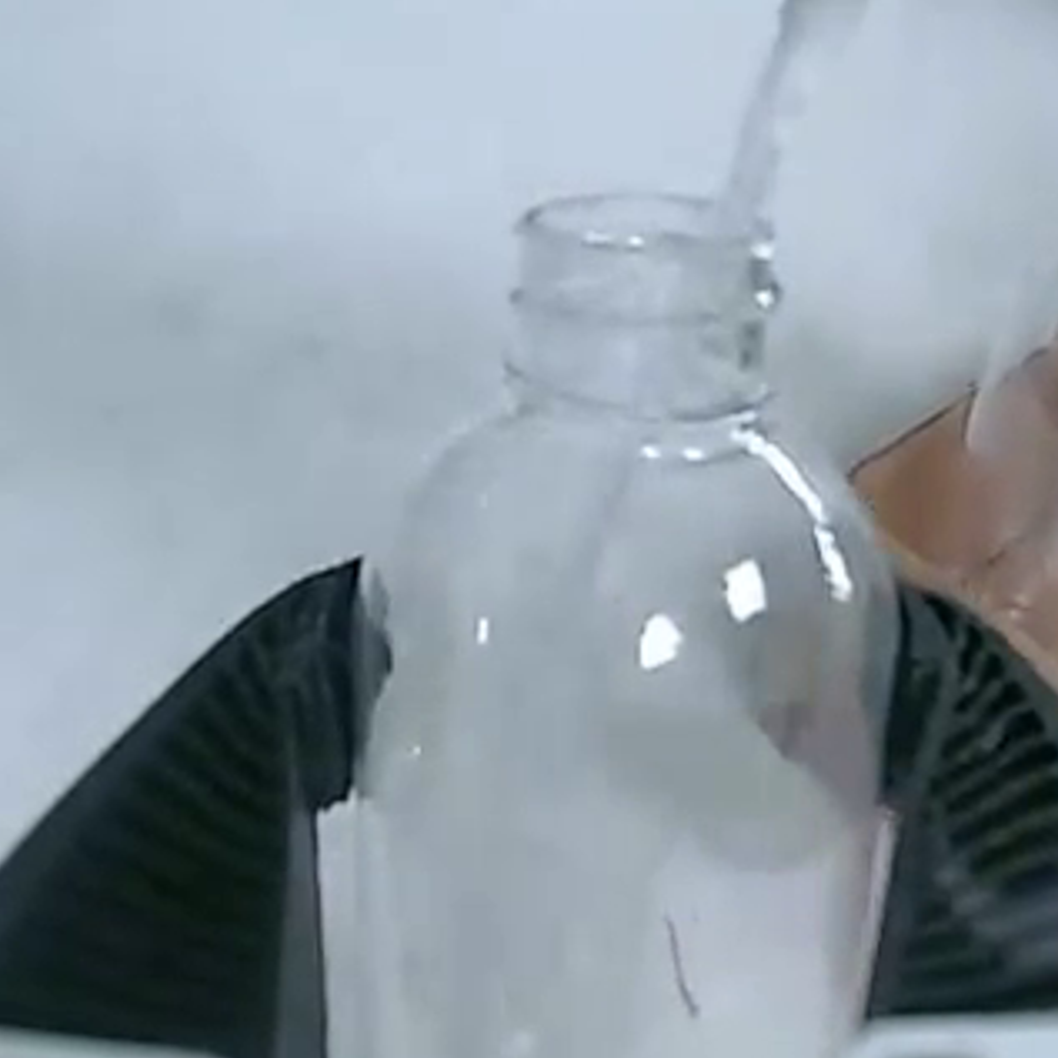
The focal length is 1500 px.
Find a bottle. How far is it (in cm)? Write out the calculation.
Pixel: (669, 806)
Endpoints: (385, 687), (885, 706)
Size in the image = √((885 − 385)² + (706 − 687)²) = 500 px
Real size ≈ 4.1 cm
Depth = focal length × real size ÷ size in the image = 1500 × 4.1 ÷ 500 = 12.3 cm
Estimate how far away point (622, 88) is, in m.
0.403
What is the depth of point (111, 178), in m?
0.348
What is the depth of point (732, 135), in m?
0.391
